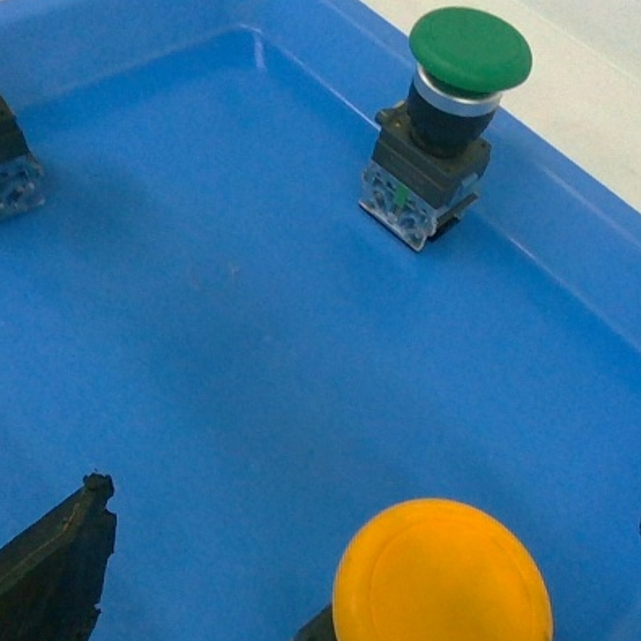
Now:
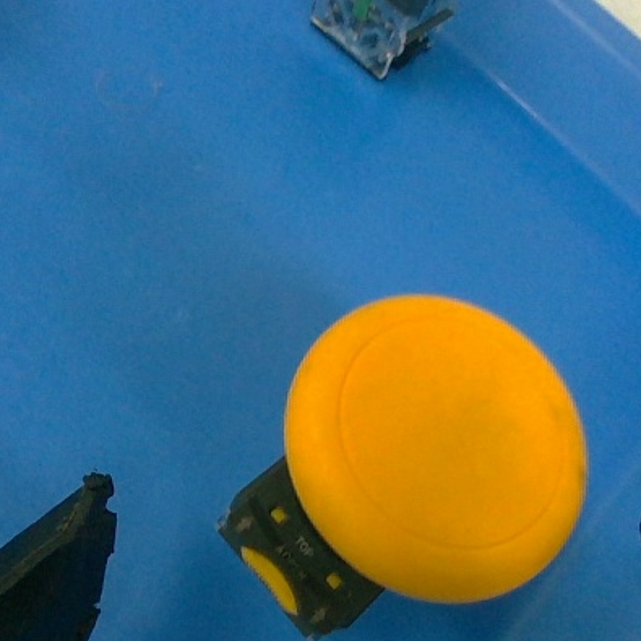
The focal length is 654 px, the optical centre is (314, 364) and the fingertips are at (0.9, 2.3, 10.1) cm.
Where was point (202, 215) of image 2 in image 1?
[269, 378]
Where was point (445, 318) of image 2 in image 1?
[449, 520]
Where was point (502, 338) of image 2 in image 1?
[491, 534]
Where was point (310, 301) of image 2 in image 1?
[359, 449]
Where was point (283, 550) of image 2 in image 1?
out of view
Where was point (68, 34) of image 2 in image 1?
[166, 232]
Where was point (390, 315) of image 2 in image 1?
[408, 518]
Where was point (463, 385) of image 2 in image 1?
[458, 572]
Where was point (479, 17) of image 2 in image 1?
[502, 195]
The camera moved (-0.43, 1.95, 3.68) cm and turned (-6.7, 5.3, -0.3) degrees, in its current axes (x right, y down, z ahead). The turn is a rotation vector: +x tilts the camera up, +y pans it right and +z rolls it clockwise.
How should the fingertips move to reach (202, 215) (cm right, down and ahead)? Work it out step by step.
In image 1: (269, 378)
Lens distortion: small
Corrected for the turn = (269, 378) rotated by (6.7, -5.3, 0.3) degrees = (207, 301)
Disparity in y = 301 - 215 = 86 px
Pixels from centre = 301 - 364 = -63 px
Depth = (focal length · move down - pixels from centre · move ahead) / disparity = (654 · 1.95 - (-63) · 3.68) / 86 = (1275.3 - (-231.84)) / 86 = 1507.14 / 86 = 17.5 cm
Right of the camera = (x - centre x) · depth / focal length = (202 - 314) · 17.5 / 654 = -3.0 cm
Down from the camera = (y - centre y) · depth / focal length = (215 - 364) · 17.5 / 654 = -4.0 cm
From the fingertips = (right, down, depth) - fingertips = (-3.0, -4.0, 17.5) - (0.9, 2.3, 10.1) = (-3.9, -6.3, 7.4) cm
Would closing now pinch that exact spot? no
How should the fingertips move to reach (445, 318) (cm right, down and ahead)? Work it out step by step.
In image 1: (449, 520)
Lens distortion: small
Corrected for the turn = (449, 520) rotated by (6.7, -5.3, 0.3) degrees = (384, 440)
Disparity in y = 440 - 318 = 122 px
Pixels from centre = 440 - 364 = 76 px
Depth = (focal length · move down - pixels from centre · move ahead) / disparity = (654 · 1.95 - 76 · 3.68) / 122 = (1275.3 - 279.68) / 122 = 995.62 / 122 = 8.2 cm
Right of the camera = (x - centre x) · depth / focal length = (445 - 314) · 8.2 / 654 = 1.6 cm
Down from the camera = (y - centre y) · depth / focal length = (318 - 364) · 8.2 / 654 = -0.6 cm
From the fingertips = (right, down, depth) - fingertips = (1.6, -0.6, 8.2) - (0.9, 2.3, 10.1) = (0.7, -2.9, -1.9) cm
Would closing now pinch that exact spot? no
